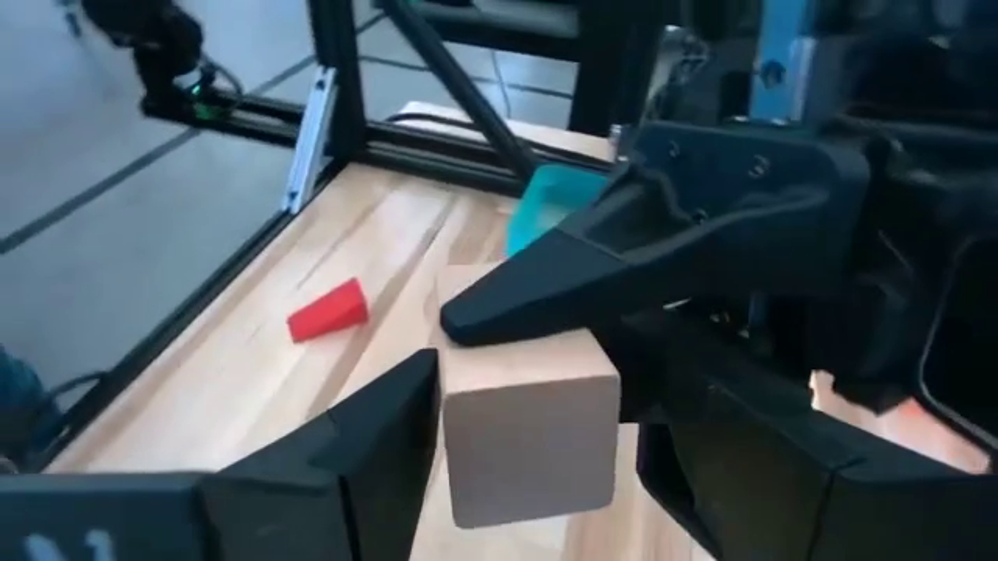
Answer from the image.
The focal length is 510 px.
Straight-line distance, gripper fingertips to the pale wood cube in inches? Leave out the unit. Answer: 0.8
